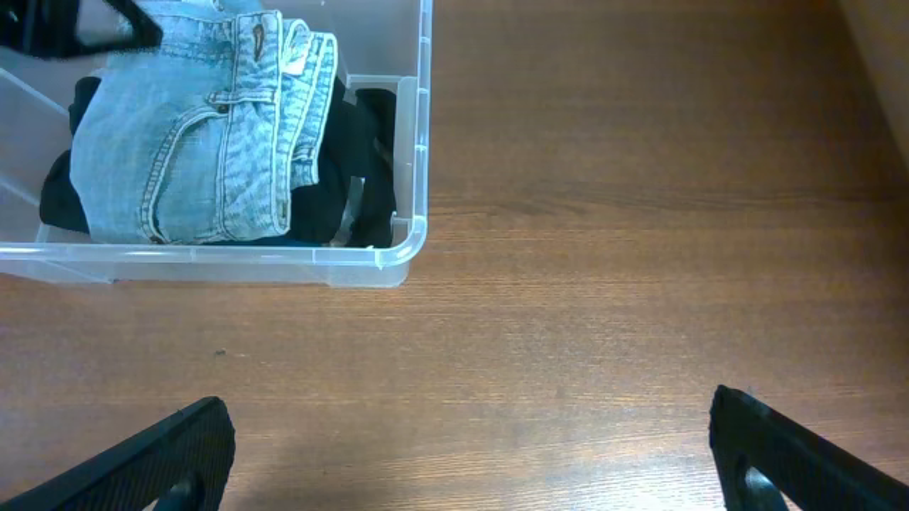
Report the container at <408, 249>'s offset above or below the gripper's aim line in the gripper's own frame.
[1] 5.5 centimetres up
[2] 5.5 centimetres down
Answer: 2
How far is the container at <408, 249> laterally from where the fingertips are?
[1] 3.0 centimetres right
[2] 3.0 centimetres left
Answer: 2
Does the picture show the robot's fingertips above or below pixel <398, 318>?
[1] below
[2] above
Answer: 1
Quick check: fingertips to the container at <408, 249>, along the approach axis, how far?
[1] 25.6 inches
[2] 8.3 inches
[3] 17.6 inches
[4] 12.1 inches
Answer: 2
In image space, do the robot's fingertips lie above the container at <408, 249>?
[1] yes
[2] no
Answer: 2
